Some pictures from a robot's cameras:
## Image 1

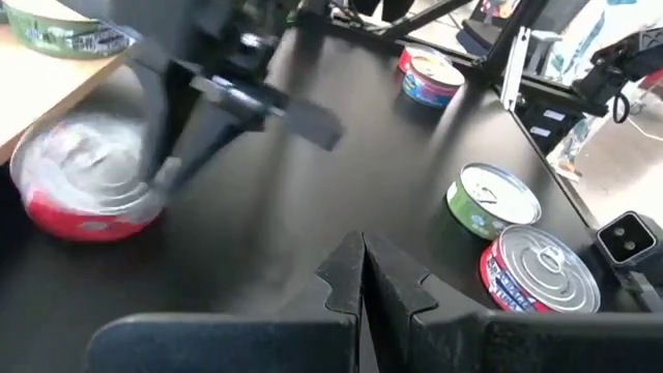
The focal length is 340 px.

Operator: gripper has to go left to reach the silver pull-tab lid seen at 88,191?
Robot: Yes
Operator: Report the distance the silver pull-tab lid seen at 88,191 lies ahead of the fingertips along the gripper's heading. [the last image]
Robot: Estimated 10.0 cm.
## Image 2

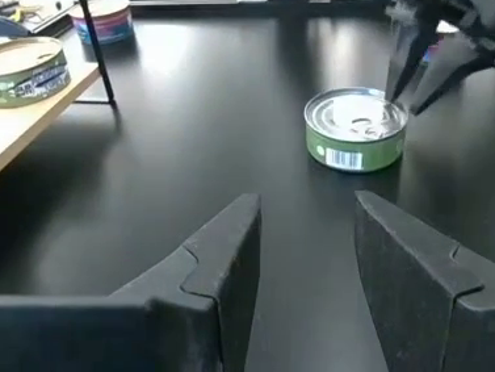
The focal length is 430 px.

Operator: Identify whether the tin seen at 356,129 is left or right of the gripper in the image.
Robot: Right, judging by the image.
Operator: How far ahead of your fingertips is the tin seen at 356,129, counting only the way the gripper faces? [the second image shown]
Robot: The tin seen at 356,129 is 23.9 cm ahead.
